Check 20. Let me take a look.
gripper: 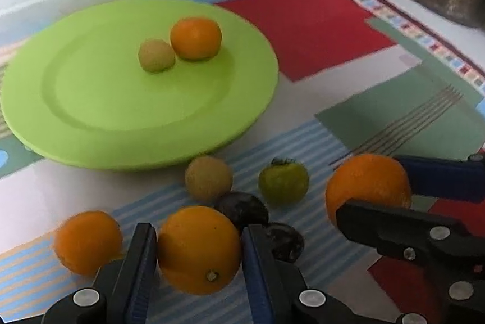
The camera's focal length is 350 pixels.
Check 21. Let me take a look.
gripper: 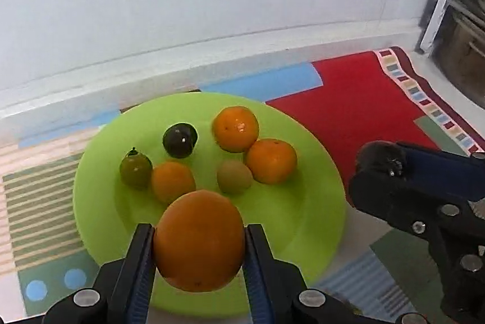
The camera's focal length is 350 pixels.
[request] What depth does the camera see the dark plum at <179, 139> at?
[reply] 28.7 cm
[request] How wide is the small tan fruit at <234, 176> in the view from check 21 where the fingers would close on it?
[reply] 2.7 cm
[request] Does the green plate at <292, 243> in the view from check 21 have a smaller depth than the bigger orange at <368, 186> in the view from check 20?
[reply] no
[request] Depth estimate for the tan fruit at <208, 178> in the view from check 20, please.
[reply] 18.4 cm
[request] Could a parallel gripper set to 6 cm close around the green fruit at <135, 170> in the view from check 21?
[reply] yes
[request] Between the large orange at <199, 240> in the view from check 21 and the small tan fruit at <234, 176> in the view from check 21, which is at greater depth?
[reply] the small tan fruit
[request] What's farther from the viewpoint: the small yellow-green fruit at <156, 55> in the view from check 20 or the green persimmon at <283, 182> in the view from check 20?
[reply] the small yellow-green fruit
